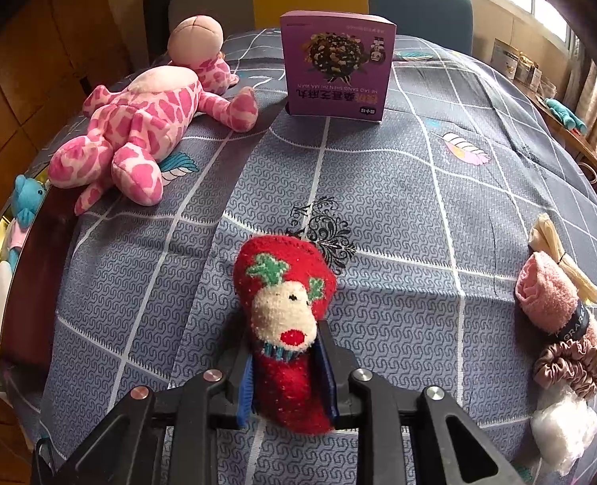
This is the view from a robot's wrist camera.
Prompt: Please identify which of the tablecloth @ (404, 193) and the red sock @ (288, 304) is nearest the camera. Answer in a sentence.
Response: Depth-wise, of the tablecloth @ (404, 193) and the red sock @ (288, 304), the nearer is the red sock.

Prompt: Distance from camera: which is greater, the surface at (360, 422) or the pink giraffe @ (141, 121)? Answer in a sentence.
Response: Of the surface at (360, 422) and the pink giraffe @ (141, 121), the one farther from the camera is the pink giraffe @ (141, 121).

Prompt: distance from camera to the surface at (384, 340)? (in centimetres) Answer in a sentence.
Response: The estimated depth of the surface at (384, 340) from the camera is 11.5 cm.

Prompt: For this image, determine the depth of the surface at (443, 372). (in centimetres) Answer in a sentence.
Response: From where the picture was taken, the surface at (443, 372) is about 10.2 cm away.

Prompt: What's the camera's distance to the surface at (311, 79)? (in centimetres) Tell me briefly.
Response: The depth of the surface at (311, 79) is 20.2 cm.

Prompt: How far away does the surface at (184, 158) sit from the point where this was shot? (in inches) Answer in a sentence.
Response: The distance from the camera to the surface at (184, 158) is 7.9 in.

